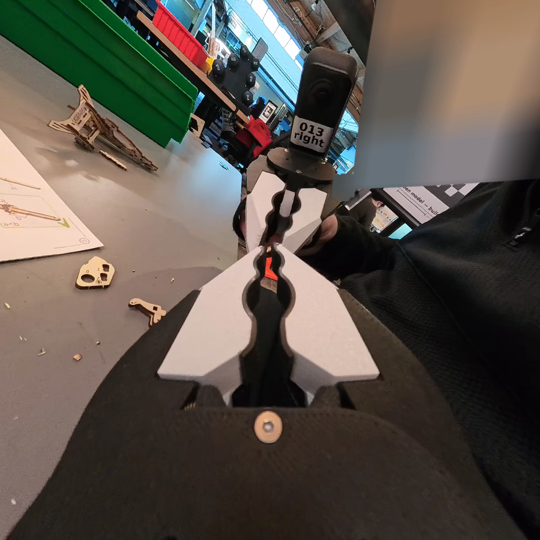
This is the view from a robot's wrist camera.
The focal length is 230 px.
**What's the camera depth reading for the point at column 177, row 244, in metres?**
0.267 m

**Distance of the point at column 523, row 331 from the lens, in metres?**
0.136 m

**Which is nearer to the camera, would you say: the point at column 104, row 102 or the point at column 372, row 342?**
the point at column 372, row 342

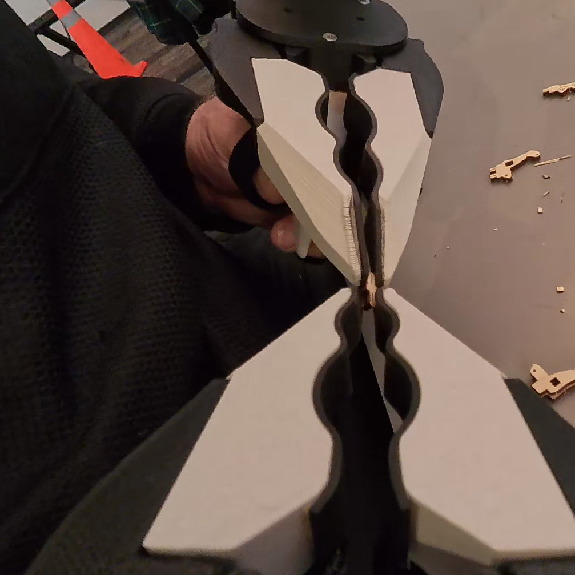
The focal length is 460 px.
**What's the camera depth reading for the point at column 77, row 115, in metres?**
0.232 m

**Distance of the point at column 337, row 399 from the lens, in metres?**
0.101 m

**Which is nearer to the camera, would you say: the point at column 77, row 96 or the point at column 354, row 144?**
the point at column 354, row 144

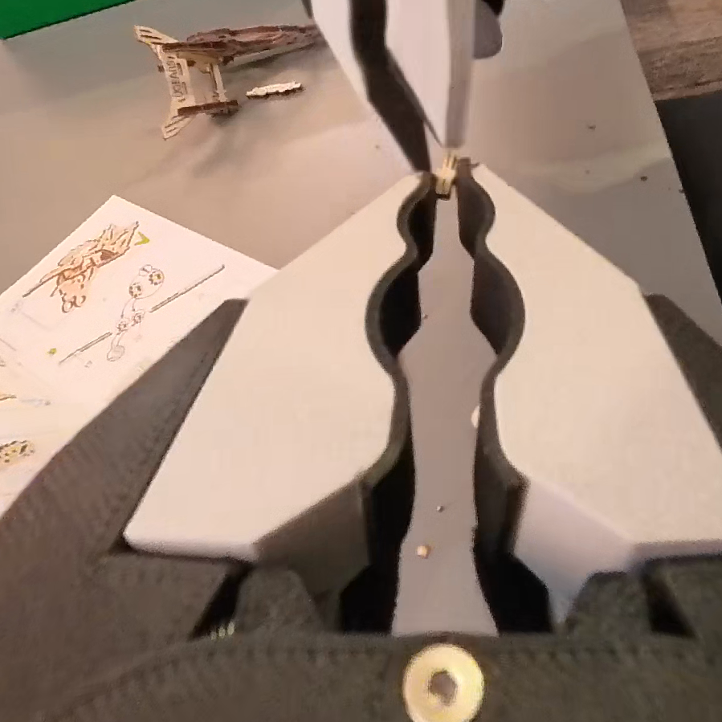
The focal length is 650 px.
**What's the camera depth reading for the point at column 49, row 319, in metres?**
0.312 m

**Distance of the point at column 664, row 79 from the lens, in metres?**
1.144 m

**Which is nearer to the camera, would you say: the point at column 503, row 524 or the point at column 84, row 75?**
the point at column 503, row 524

